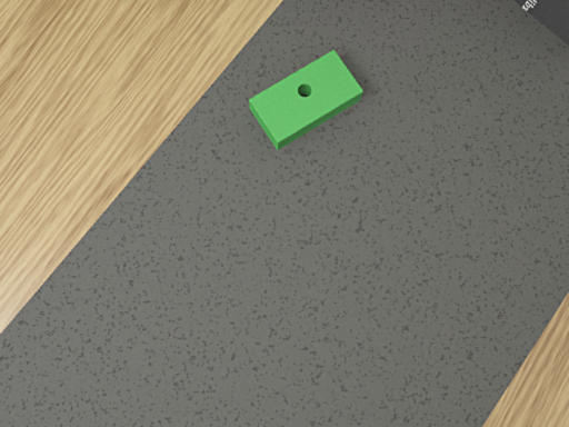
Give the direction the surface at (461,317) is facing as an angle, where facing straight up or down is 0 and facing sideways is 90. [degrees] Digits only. 0
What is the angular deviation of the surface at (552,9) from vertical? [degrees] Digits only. 0
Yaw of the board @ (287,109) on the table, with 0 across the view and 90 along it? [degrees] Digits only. 33
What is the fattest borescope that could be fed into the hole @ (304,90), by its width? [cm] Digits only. 1
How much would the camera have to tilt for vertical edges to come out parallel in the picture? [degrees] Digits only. 78
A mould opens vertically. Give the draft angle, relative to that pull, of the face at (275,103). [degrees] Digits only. 90
